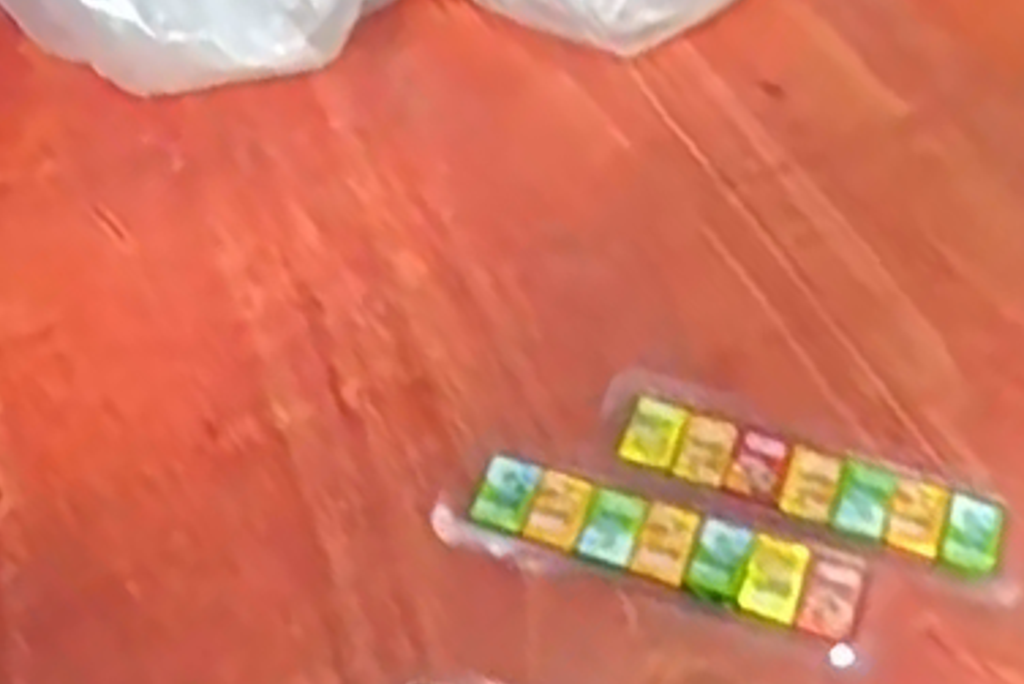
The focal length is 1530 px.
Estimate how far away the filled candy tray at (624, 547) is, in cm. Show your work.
Opposite edges: (440, 507), (856, 637)
Physical size ~ 13.2 cm
Size in the image = sqrt((856 - 440)**2 + (637 - 507)**2) = 436 px
Distance from the camera = focal length * physical size / size in the image = 1530 * 13.2 / 436 = 46.3 cm
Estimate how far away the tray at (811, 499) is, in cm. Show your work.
Opposite edges: (618, 421), (1006, 549)
Physical size ~ 12.8 cm
Size in the image = sqrt((1006 - 618)**2 + (549 - 421)**2) = 409 px
Distance from the camera = focal length * physical size / size in the image = 1530 * 12.8 / 409 = 47.9 cm
